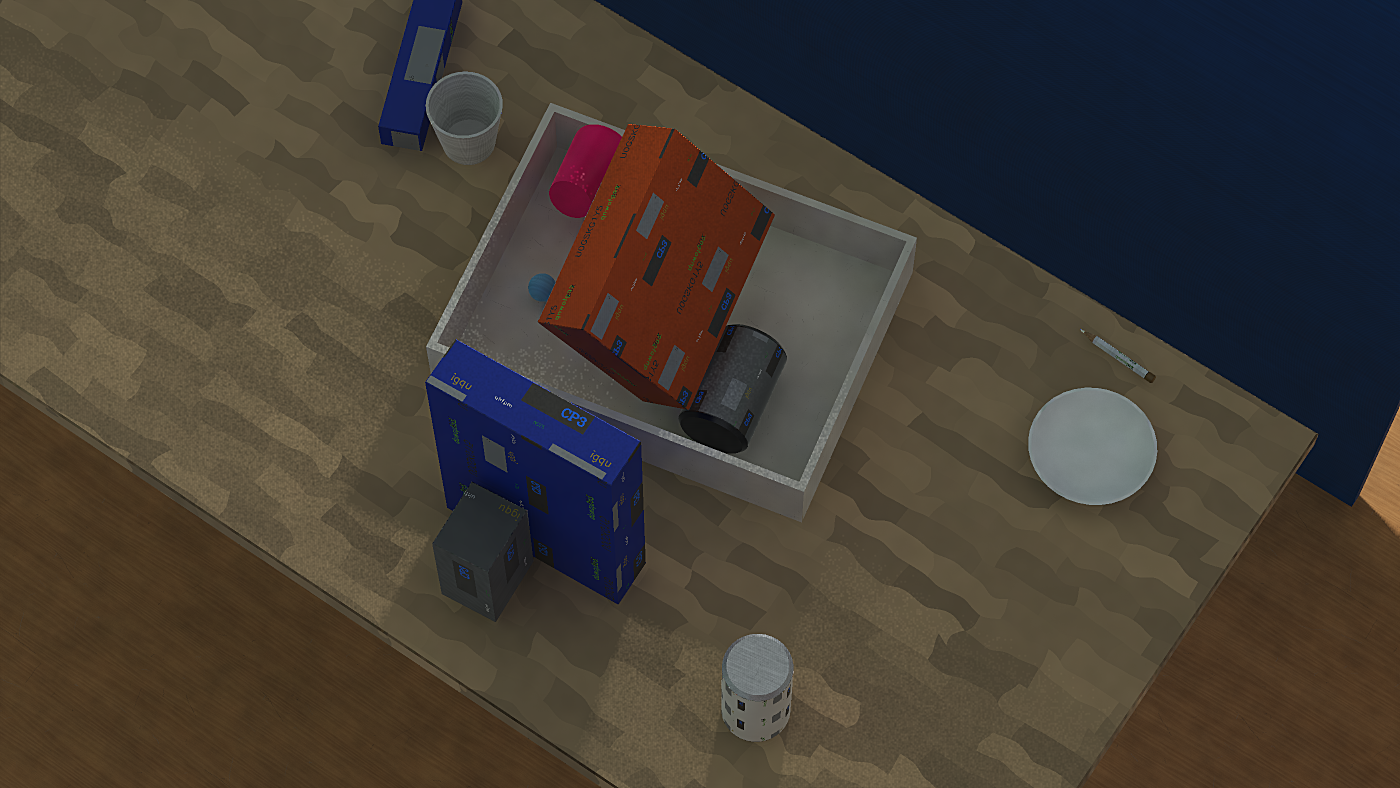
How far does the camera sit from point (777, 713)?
3067 millimetres

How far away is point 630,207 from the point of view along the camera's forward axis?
122.98 inches

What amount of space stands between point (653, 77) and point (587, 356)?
40.4 centimetres

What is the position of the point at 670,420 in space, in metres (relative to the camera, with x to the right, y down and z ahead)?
(-0.029, 0.026, 3.267)

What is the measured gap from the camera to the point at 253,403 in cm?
327.8

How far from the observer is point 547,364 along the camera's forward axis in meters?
3.293

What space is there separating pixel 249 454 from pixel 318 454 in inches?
2.69

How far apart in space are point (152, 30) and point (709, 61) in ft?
3.179

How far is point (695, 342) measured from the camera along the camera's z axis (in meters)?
3.196

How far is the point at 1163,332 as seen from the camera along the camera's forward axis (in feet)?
13.327

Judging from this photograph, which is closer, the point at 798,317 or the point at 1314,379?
the point at 798,317

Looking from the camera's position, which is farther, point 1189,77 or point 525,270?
point 1189,77

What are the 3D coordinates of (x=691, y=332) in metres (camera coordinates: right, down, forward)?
(-0.008, -0.060, 3.190)

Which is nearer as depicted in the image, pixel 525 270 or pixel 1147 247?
pixel 525 270

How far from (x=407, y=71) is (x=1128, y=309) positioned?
3.594 ft

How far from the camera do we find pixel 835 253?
10.980ft

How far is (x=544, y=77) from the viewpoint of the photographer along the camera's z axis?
135.39 inches
